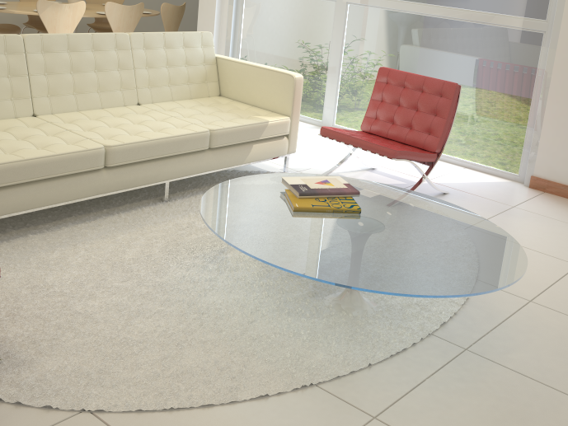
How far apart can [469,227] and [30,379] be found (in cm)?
198

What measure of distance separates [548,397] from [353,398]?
776 millimetres

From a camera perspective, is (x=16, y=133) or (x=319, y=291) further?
(x=16, y=133)

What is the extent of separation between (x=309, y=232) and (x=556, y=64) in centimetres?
309

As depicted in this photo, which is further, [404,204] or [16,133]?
[16,133]

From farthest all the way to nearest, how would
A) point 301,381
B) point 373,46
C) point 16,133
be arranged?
1. point 373,46
2. point 16,133
3. point 301,381

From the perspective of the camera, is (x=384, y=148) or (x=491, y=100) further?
(x=491, y=100)

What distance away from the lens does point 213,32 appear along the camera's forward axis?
739 centimetres

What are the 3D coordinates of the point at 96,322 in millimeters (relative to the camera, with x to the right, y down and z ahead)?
(-766, 445, 3082)

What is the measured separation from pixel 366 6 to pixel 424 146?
6.15 ft

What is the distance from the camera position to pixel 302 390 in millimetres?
2770

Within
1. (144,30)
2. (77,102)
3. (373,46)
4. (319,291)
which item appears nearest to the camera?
(319,291)

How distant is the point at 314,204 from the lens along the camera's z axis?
11.2ft

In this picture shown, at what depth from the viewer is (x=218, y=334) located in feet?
10.1

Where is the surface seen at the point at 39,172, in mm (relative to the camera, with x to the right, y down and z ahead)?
(-1231, -206, 3722)

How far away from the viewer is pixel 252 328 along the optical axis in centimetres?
316

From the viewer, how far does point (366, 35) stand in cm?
638

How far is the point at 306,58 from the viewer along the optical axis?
6.87m

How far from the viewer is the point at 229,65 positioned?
5.44 meters

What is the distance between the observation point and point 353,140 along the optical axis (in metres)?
4.92

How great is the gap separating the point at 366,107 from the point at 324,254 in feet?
12.5

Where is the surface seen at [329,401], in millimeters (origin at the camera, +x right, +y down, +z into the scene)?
(165, 678, 2723)

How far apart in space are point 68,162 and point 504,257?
2.23 metres
